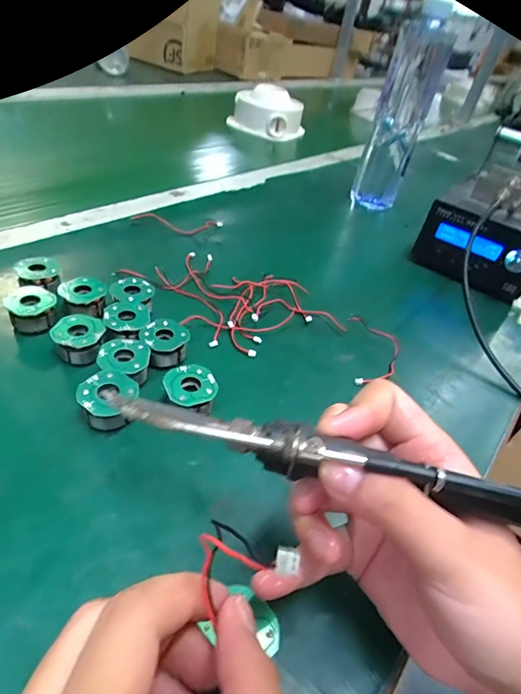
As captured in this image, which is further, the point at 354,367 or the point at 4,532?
the point at 354,367

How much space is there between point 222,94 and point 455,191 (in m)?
0.822

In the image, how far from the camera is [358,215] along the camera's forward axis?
1.905 ft

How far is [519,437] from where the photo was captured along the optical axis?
0.421 metres

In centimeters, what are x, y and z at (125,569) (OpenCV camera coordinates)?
(-6.2, 10.2, 19.0)

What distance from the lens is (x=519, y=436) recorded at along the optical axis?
42.0 centimetres

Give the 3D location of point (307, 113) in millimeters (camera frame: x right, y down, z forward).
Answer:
(189, -929, 1647)

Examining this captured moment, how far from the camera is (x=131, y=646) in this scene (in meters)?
0.096

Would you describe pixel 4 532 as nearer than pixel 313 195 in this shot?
Yes

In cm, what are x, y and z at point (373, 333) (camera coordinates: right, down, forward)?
(9.3, -1.1, 33.9)

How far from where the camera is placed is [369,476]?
140mm

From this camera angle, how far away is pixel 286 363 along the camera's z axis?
0.314m

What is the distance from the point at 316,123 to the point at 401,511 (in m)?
1.784

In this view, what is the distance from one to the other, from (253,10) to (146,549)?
126.5 cm

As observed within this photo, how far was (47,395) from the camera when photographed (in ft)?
0.819

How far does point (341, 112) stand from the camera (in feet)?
4.951

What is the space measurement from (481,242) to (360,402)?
33.5 cm

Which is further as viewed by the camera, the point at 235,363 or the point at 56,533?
the point at 235,363

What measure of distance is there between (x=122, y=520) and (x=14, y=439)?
7.8cm

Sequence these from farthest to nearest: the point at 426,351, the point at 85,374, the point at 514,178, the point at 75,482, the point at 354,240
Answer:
the point at 354,240 → the point at 514,178 → the point at 426,351 → the point at 85,374 → the point at 75,482

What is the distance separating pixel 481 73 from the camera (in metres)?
1.197

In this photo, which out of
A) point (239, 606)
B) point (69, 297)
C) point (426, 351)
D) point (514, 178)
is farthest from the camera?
point (514, 178)

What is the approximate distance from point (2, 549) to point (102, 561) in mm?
44
